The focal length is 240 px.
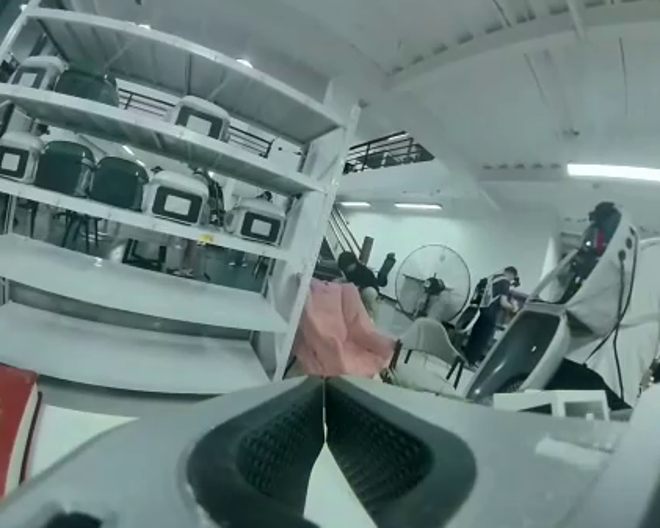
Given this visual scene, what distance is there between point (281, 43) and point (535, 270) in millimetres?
4821

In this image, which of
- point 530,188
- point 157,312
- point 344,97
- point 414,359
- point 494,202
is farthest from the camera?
point 494,202

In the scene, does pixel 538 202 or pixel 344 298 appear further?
pixel 538 202

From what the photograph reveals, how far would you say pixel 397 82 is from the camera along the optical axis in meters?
1.861

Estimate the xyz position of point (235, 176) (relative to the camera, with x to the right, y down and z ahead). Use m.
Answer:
(-0.652, -0.612, 1.514)

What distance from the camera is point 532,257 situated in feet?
11.324

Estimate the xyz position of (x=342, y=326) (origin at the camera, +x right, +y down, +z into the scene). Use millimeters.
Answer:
(105, 521, 1916)

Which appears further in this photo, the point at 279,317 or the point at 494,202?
the point at 494,202

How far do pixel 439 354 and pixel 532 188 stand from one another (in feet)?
10.785

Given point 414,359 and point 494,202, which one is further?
point 494,202

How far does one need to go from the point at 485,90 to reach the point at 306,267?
2.304 meters

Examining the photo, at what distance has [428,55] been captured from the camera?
154.1 cm

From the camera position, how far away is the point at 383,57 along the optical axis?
172.5 centimetres

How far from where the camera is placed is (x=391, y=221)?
19.818 ft

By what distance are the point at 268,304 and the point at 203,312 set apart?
55.4 cm

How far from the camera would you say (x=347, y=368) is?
1.377 meters

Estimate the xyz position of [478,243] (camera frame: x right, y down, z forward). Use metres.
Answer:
(2.966, -0.400, 4.264)

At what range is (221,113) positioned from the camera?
1.055 metres

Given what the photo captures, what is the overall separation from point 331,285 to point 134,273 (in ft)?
4.875

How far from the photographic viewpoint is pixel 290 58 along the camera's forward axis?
5.389ft

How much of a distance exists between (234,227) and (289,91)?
81.4 centimetres

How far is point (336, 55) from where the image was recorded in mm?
1678

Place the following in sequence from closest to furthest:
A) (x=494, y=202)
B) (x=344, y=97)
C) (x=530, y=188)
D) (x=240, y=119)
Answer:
(x=240, y=119) < (x=344, y=97) < (x=530, y=188) < (x=494, y=202)
